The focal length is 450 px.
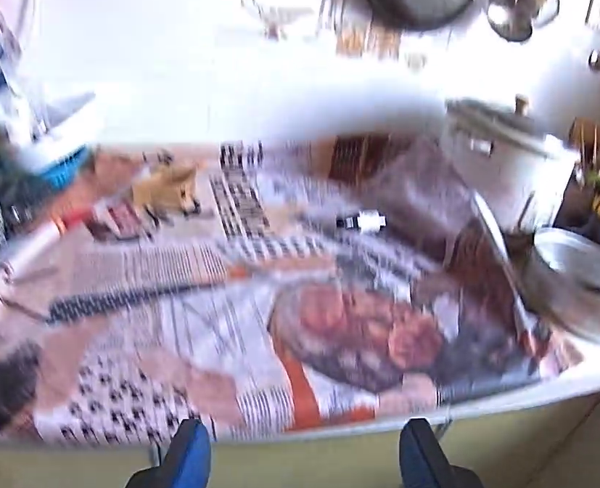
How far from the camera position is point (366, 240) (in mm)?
641

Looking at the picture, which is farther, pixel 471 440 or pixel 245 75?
pixel 245 75

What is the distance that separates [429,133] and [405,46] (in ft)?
0.639

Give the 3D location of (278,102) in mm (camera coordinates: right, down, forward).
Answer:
(-39, -260, 788)

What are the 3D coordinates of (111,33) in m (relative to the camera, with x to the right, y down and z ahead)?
(-0.313, -0.368, 0.650)

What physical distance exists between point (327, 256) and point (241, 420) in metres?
0.278

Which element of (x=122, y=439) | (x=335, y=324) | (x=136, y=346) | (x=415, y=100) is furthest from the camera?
(x=415, y=100)

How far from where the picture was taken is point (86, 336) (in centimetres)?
39.4

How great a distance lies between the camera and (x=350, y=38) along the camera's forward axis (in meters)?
0.750

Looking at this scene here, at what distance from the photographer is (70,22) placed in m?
0.617

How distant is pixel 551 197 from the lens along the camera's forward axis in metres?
0.642

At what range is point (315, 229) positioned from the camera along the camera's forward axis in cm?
64.6

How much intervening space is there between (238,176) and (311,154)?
0.507 feet

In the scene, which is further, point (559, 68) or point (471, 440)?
point (559, 68)

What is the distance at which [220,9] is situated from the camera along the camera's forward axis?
0.676 metres

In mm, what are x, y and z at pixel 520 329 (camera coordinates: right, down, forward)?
(276, 98, 503)

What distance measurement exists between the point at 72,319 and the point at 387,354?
0.328 m

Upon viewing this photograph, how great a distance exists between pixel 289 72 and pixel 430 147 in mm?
279

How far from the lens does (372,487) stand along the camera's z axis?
530 mm

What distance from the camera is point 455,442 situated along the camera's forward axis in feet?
1.661

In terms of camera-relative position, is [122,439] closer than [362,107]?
Yes

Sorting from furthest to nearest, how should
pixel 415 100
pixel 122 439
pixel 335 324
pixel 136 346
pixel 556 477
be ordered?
pixel 415 100
pixel 556 477
pixel 335 324
pixel 136 346
pixel 122 439

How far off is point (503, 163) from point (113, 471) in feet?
2.159
